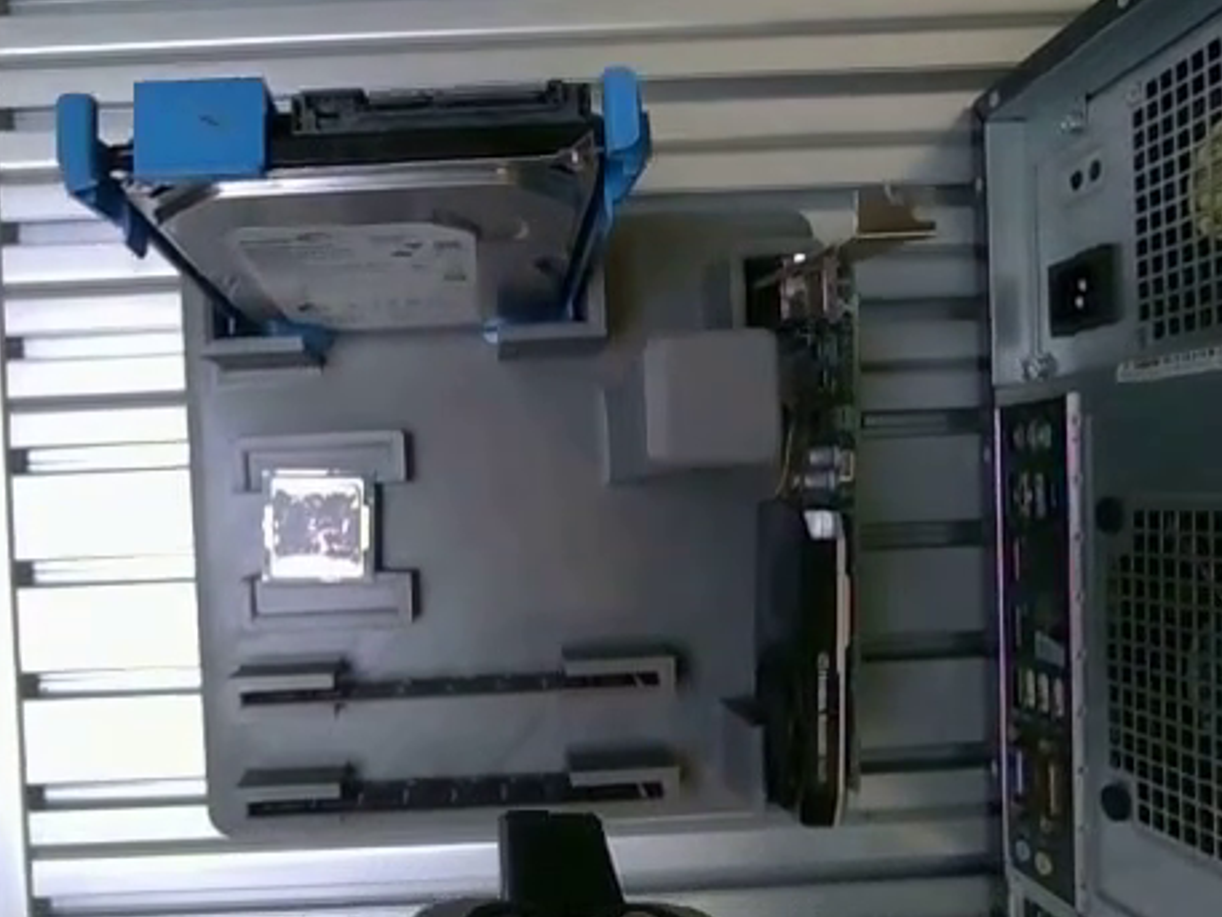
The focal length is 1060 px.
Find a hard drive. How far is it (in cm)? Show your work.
Location: (330, 209)
Endpoints: (103, 211), (624, 194)
Span in pixels = √((624 − 103)² + (211 − 194)²) = 521 px
Physical span ≈ 11.2 cm
Distance = focal length × physical span ÷ span in pixels = 1060 × 11.2 ÷ 521 = 22.8 cm
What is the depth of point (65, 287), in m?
0.367
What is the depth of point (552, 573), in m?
0.361
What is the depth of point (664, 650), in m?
0.360
